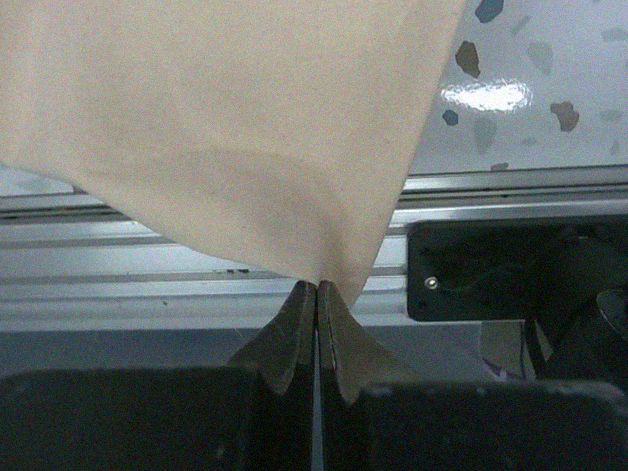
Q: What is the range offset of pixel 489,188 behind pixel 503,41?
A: ~39 millimetres
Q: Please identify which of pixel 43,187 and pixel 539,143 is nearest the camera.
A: pixel 539,143
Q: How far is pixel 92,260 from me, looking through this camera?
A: ~311 millimetres
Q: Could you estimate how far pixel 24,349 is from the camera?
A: ~363 millimetres
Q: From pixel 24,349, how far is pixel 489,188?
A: ~374 millimetres
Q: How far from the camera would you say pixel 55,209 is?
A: ~299 millimetres
